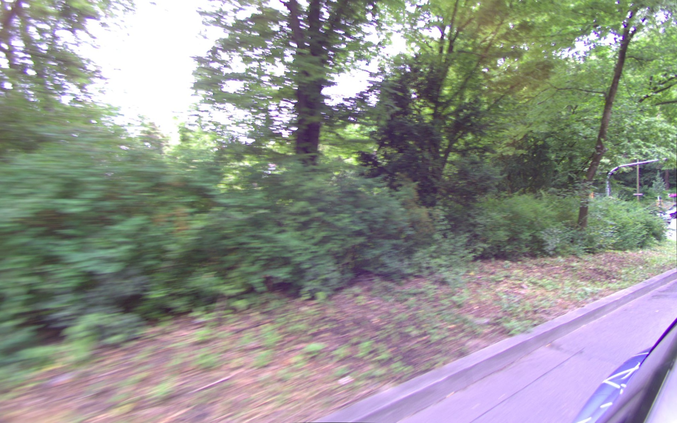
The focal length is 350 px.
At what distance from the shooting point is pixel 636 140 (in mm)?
14153

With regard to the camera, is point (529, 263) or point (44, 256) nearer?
point (44, 256)

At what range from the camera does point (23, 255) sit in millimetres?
2775

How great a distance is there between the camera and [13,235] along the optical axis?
10.0 feet

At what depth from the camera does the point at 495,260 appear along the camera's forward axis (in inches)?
320

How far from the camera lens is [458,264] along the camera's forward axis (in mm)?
7050

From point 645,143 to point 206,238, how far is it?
17098 mm

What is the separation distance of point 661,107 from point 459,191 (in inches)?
860

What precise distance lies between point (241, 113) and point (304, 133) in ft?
10.5

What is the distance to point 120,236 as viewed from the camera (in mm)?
3104

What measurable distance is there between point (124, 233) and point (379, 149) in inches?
266

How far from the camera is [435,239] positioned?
7.47 metres

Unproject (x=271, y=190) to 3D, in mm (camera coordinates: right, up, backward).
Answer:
(-888, 228, -4950)

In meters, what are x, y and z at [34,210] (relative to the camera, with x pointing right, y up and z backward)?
(-2.64, -0.03, -3.08)

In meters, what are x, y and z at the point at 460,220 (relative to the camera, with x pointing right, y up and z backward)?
(3.14, -0.31, -8.69)

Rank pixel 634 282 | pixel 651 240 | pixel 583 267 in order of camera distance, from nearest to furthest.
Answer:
1. pixel 634 282
2. pixel 583 267
3. pixel 651 240

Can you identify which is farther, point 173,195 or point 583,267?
point 583,267

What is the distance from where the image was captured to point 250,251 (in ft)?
14.9

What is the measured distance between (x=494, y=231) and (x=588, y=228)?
4751 millimetres

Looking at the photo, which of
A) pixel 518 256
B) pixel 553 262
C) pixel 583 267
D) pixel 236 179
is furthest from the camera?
pixel 518 256

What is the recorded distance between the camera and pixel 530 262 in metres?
7.83

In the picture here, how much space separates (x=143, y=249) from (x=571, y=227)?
12387 millimetres

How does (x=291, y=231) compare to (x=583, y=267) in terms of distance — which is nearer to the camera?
(x=291, y=231)
